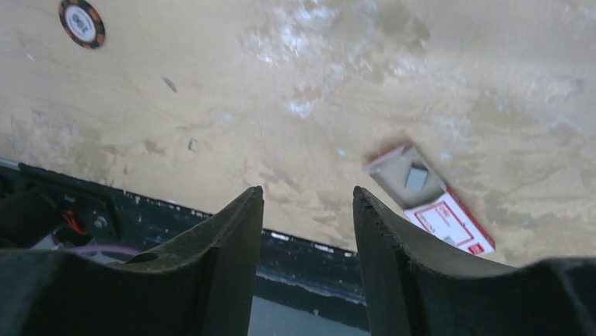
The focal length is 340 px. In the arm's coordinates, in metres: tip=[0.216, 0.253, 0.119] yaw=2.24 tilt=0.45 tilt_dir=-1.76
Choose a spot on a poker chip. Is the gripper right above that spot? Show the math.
Poker chip: at (82, 23)
Spot straight below the gripper: (353, 119)
Error right in the picture ≈ -0.221 m
Error up in the picture ≈ 0.060 m
Picture right, in the arm's axes = (cos(yaw), sin(yaw)) = (cos(2.24), sin(2.24)) = (-0.620, 0.784)
Picture up, in the arm's axes = (-sin(yaw), cos(yaw)) = (-0.784, -0.620)
Move = error right * picture right + error up * picture up = -0.221 * (-0.620, 0.784) + 0.060 * (-0.784, -0.620) = (0.090, -0.210) m
Target = tip + move = (0.216, 0.253) + (0.090, -0.210) = (0.306, 0.043) m
Length of the move = sqrt(0.090^2 + (-0.210)^2) = 0.228 m
Lined up (within 0.02 m)? 0.228 >= 0.02, so no
